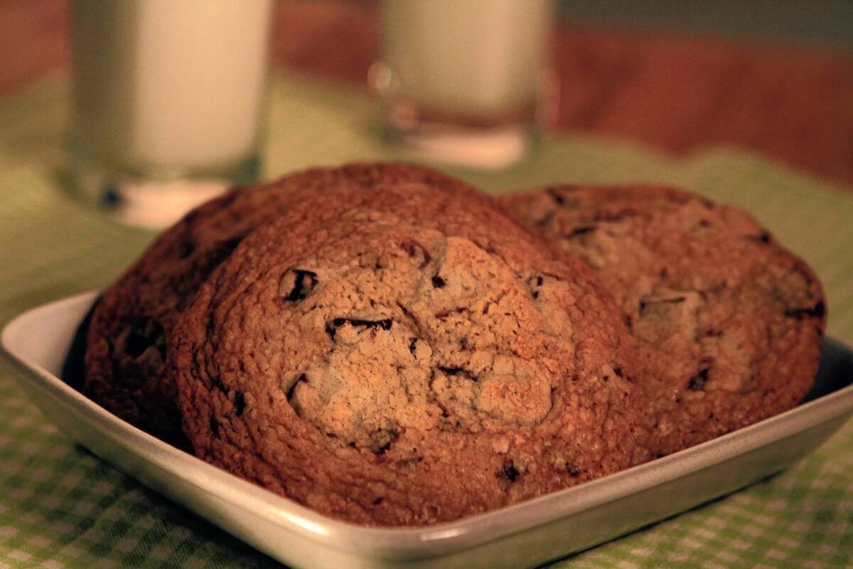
Which would the camera see as farther away: the surface at column 678, row 279 or the surface at column 671, row 476? The surface at column 678, row 279
What distance separates the chocolate chip cookie located at column 405, row 362 from the camera, in cm? Roughly is fine. Don't use digits. Thirty-seven centimetres
Quick one: depth of the chocolate chip located at column 357, row 322, in cm? Roughly is fine. Don't use digits. Thirty-seven centimetres
If I drew a straight line from the chocolate chip located at column 357, row 322 to the surface at column 672, row 270, how long would it be, in cm? Roughly is fine. Don't use digits. Eight centimetres
Can you measure the surface at column 678, row 279 to the chocolate chip cookie located at column 405, row 362, in cm? Roughly is fine. Don't use digits. Eight centimetres
